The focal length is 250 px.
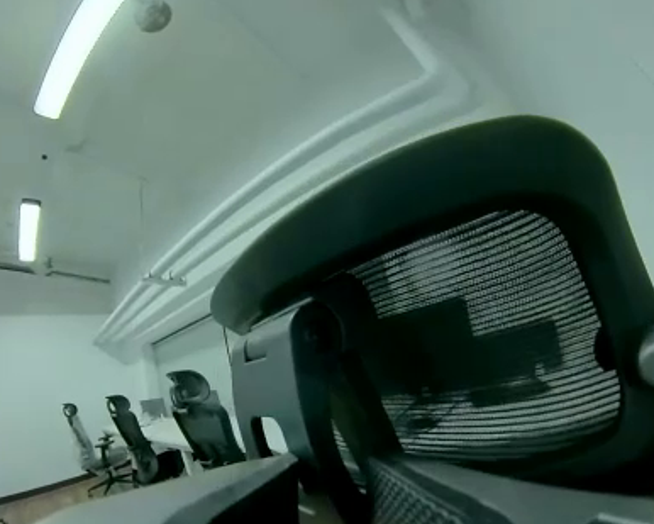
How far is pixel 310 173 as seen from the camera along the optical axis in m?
1.382

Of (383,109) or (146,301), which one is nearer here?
(383,109)

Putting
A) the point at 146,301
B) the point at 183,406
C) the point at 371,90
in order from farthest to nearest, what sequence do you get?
the point at 146,301, the point at 371,90, the point at 183,406

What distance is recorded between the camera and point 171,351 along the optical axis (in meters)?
2.929

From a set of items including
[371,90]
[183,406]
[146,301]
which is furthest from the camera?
[146,301]

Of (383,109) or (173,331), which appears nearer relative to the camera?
(383,109)

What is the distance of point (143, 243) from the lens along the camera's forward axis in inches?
123.13

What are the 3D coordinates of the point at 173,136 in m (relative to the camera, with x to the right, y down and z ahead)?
(-1.349, -1.188, 2.109)

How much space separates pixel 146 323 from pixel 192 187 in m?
1.818

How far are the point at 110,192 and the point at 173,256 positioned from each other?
1.589 m

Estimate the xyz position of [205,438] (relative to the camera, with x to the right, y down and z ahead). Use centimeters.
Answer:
(-63.8, 87.2, 102.9)

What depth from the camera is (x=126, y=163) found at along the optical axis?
216.8 cm

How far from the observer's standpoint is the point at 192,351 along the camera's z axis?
2.677m

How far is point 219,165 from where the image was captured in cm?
240.2

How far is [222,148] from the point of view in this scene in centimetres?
232.3

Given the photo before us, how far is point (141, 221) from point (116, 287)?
5.272 ft

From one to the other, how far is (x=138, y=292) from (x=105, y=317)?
2431 millimetres

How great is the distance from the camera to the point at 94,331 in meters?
3.172

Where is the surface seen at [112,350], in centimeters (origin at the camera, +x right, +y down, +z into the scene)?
(-351.9, 123.9, 328.0)

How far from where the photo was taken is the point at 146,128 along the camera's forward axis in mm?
1946

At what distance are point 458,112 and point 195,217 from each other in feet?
7.804

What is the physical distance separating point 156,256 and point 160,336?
43.50 inches

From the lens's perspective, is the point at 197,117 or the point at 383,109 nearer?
the point at 383,109
